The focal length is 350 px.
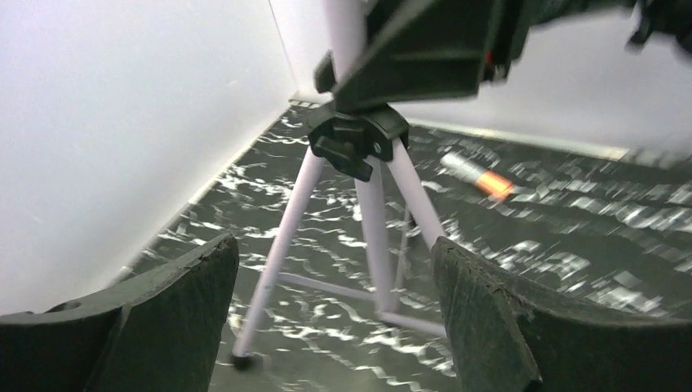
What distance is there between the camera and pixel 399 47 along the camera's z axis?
0.175 m

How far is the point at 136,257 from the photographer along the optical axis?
53.9 cm

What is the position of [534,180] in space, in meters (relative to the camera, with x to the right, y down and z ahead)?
(0.292, -0.029, 0.526)

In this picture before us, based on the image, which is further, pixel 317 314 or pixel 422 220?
pixel 317 314

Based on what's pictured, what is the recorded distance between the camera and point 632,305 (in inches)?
14.90

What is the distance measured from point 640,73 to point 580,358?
24.33 inches

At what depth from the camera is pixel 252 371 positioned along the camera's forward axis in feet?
1.284

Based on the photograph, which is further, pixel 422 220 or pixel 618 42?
pixel 618 42

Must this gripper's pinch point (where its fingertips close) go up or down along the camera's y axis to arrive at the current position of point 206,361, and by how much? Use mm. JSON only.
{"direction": "down", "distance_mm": 35}

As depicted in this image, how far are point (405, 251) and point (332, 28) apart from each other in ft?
1.145

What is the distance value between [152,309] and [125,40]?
1.753 feet

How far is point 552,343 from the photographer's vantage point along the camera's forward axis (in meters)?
0.064

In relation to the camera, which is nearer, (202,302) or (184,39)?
(202,302)

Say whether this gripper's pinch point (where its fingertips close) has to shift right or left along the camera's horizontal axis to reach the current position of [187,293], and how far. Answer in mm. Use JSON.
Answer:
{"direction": "left", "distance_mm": 40}

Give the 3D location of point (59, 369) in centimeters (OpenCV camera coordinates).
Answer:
(-4.4, 2.7, 5.5)

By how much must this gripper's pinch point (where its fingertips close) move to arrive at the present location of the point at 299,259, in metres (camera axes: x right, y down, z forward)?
(-0.053, 0.065, 0.342)

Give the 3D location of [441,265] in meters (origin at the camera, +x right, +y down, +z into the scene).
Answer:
(0.039, 0.025, 0.134)

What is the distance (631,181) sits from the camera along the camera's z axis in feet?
1.628

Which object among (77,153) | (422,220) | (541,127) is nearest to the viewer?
(422,220)

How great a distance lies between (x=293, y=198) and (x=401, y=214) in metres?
0.303

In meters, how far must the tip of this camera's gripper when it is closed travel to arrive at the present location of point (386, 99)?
0.087

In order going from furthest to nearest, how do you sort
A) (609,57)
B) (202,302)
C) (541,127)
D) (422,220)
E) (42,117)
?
(541,127) → (609,57) → (42,117) → (422,220) → (202,302)

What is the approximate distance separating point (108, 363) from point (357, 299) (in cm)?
38.6

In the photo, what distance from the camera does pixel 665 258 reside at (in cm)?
41.0

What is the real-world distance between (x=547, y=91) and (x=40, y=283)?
789mm

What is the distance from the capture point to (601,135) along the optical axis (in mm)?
575

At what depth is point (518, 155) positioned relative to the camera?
56.7 cm
